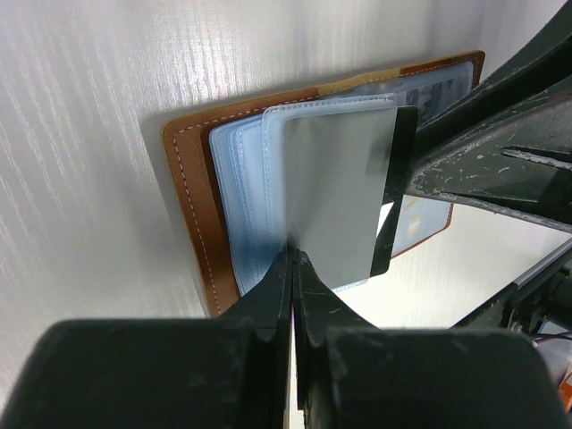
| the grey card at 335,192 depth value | 14.7 centimeters |
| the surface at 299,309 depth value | 8.6 centimeters |
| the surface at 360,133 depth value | 14.1 centimeters |
